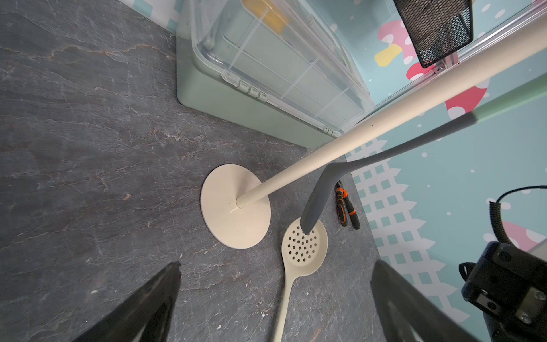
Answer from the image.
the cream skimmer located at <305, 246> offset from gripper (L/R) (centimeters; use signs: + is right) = +6
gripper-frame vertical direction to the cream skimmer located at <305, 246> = down
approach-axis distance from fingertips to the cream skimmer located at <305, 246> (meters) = 0.21
